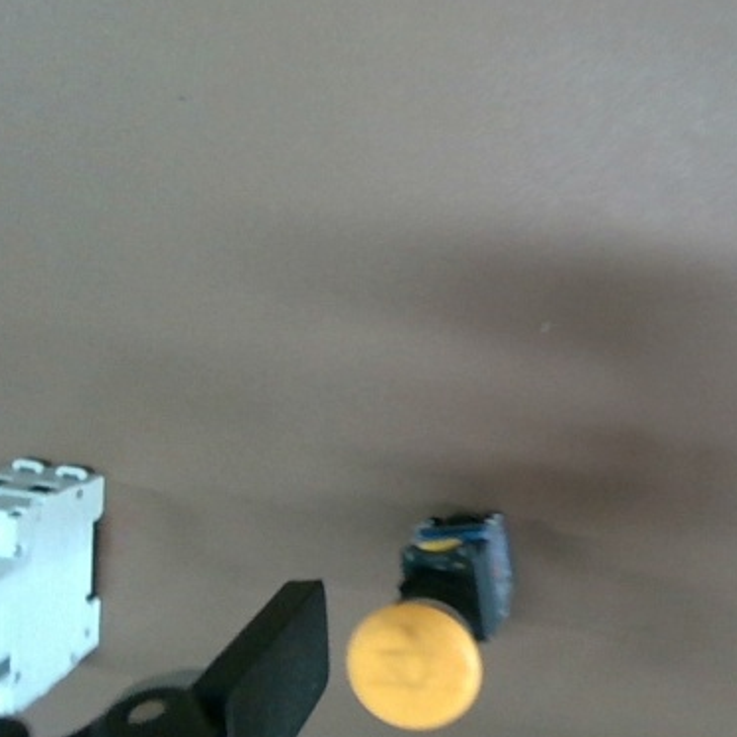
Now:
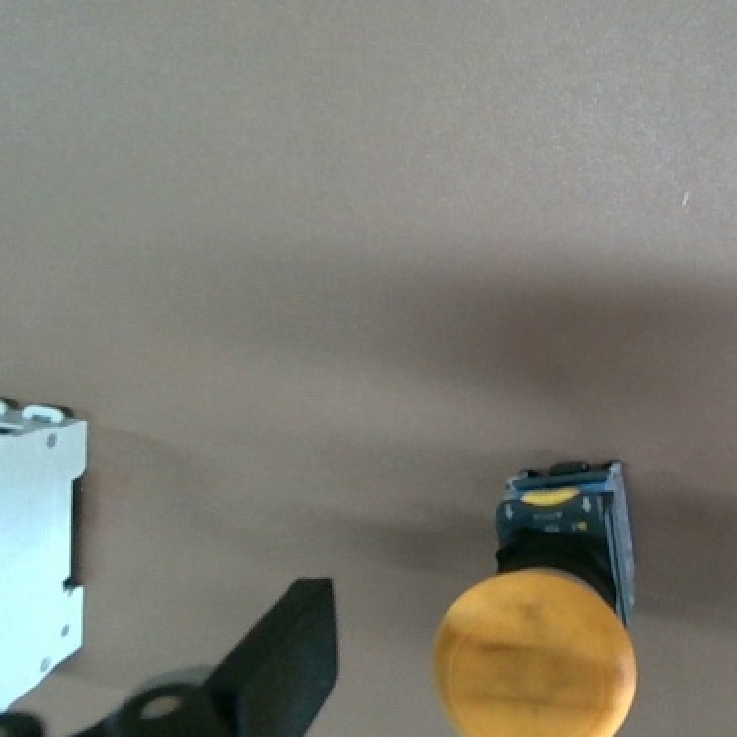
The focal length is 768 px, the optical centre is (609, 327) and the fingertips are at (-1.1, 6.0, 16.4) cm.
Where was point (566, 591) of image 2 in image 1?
[433, 618]
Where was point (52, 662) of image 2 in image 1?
[77, 656]
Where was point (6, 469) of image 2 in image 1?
[49, 518]
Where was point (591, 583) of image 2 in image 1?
[458, 610]
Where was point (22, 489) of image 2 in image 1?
[59, 531]
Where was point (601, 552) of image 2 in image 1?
[471, 585]
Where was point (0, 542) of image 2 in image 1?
[43, 571]
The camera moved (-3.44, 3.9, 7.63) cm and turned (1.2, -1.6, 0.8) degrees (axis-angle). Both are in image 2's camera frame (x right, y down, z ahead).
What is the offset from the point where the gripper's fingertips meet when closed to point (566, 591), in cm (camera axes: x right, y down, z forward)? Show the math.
Match in image 1: (433, 618)
Lens distortion: small
Without the rotation = (433, 618) rotated by (-1.2, 1.6, -0.8) degrees = (458, 637)
Parallax in x = 458 - 566 = -108 px
Pixels from centre = 458 - 609 = -151 px
Depth = (focal length · move right - pixels from centre · move ahead) / parallax = (768 · (-3.44) - (-151) · 7.63) / (-108) = (-2641.92 - (-1152.13)) / (-108) = -1489.79 / (-108) = 13.8 cm
Right of the camera = (x - centre x) · depth / focal length = (566 - 609) · 13.8 / 768 = -0.8 cm
Down from the camera = (y - centre y) · depth / focal length = (591 - 327) · 13.8 / 768 = 4.7 cm
Offset = (right, down, depth) - fingertips = (-0.8, 4.7, 13.8) - (-1.1, 6.0, 16.4) = (0.3, -1.3, -2.6) cm
Is that point where the fingertips would close? maybe
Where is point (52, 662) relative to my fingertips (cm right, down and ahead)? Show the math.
Match in image 1: (77, 656)
Lens distortion: small
Without the rotation = (77, 656) rotated by (-1.2, 1.6, -0.8) degrees = (108, 676)
Parallax in x = 108 - 52 = 56 px
Pixels from centre = 108 - 609 = -501 px
Depth = (focal length · move right - pixels from centre · move ahead) / parallax = (768 · (-3.44) - (-501) · 7.63) / 56 = (-2641.92 - (-3822.63)) / 56 = 1180.71 / 56 = 21.1 cm
Right of the camera ≈ -15.5 cm
Down from the camera ≈ 9.4 cm
Offset = (right, down, depth) - fingertips = (-15.5, 9.4, 21.1) - (-1.1, 6.0, 16.4) = (-14.4, 3.4, 4.7) cm
Is that point where the fingertips would close? no
